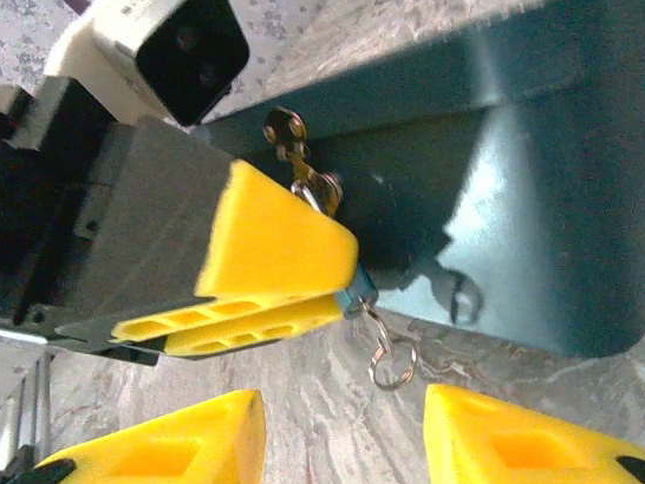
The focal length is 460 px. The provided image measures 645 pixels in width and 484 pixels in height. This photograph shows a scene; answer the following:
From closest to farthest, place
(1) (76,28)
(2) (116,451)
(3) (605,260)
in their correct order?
(2) (116,451)
(3) (605,260)
(1) (76,28)

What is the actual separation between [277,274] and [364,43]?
1.461 ft

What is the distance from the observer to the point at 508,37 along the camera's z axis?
0.077 metres

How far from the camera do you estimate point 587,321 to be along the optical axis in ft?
0.316

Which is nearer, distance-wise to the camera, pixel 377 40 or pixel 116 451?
pixel 116 451

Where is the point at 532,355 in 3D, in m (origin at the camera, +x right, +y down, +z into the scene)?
(0.080, 0.043, 0.172)

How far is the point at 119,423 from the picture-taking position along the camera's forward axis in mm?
378

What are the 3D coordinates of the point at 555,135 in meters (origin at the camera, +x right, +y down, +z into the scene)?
(0.044, -0.020, 0.084)

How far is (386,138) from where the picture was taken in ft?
0.379

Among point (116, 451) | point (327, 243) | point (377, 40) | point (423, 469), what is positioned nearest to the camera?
point (116, 451)

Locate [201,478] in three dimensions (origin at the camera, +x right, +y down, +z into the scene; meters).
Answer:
(-0.016, 0.031, 0.062)

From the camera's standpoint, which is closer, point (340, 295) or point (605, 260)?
point (605, 260)

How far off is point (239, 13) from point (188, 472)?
0.759 metres

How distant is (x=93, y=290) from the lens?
0.104 m

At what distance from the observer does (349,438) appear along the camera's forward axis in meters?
0.210

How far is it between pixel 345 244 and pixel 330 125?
33 mm

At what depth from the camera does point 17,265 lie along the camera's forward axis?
119 millimetres

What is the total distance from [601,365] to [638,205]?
0.084 meters

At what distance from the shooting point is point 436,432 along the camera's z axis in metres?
0.083

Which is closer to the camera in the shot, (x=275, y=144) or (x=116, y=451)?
(x=116, y=451)

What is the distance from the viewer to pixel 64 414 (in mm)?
474

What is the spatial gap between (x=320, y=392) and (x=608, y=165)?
0.188 meters

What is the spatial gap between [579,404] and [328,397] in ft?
0.392
